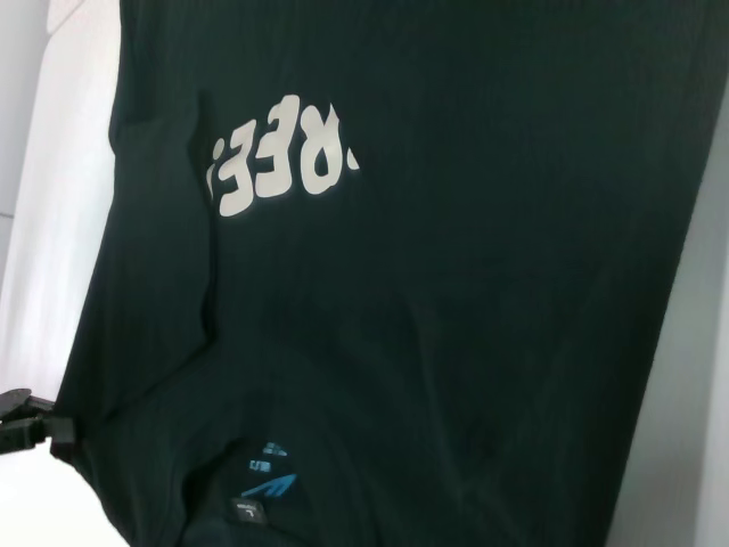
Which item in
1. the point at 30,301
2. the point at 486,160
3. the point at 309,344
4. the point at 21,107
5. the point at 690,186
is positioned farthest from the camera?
the point at 21,107

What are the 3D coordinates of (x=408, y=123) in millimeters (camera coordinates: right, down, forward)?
(16, -67, 303)

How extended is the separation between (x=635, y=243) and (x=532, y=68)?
7.7 centimetres

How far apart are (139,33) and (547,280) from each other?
1.422 feet

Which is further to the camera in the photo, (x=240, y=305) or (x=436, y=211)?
(x=240, y=305)

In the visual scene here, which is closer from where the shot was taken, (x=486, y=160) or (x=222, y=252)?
(x=486, y=160)

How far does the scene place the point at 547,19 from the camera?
25.7 centimetres

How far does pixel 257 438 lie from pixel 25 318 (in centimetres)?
44.4

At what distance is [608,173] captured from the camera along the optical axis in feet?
0.777

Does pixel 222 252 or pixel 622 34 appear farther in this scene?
pixel 222 252

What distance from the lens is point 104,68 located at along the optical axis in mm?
632

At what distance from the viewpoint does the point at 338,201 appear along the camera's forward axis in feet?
1.091

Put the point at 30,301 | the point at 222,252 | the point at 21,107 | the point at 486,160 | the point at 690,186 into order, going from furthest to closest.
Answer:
1. the point at 21,107
2. the point at 30,301
3. the point at 222,252
4. the point at 486,160
5. the point at 690,186

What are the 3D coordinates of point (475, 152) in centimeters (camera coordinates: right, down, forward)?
(4.2, -4.9, 27.5)

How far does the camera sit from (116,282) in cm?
50.3

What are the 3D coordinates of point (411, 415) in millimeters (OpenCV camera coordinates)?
(17, 57, 281)

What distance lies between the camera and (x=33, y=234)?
72.2 centimetres

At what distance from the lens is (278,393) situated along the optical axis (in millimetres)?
349

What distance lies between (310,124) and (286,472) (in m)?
0.177

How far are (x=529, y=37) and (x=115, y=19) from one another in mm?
485

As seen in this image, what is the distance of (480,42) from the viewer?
0.278m

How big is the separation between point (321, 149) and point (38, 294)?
449 millimetres

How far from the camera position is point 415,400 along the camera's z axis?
0.281 m
